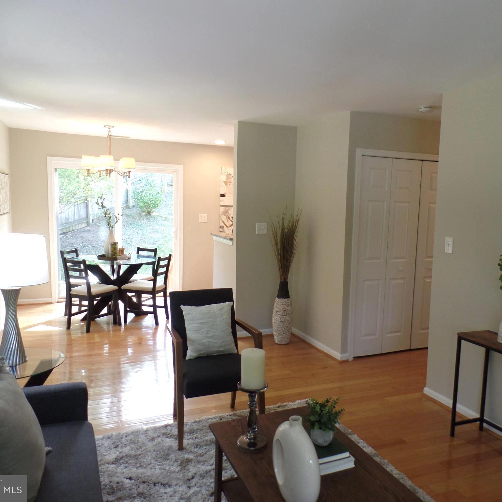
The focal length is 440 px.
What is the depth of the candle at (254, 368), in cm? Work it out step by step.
Edges: (253, 348), (253, 389)
True size ≈ 18.5 cm
Apparent size = 389 - 348 = 41 px
Distance = focal length × true size / apparent size = 440 × 18.5 / 41 = 198.5 cm
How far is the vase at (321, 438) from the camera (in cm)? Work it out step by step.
Edges: (309, 435), (333, 435)
True size ≈ 10.5 cm
Apparent size = 333 - 309 = 24 px
Distance = focal length × true size / apparent size = 440 × 10.5 / 24 = 192.5 cm
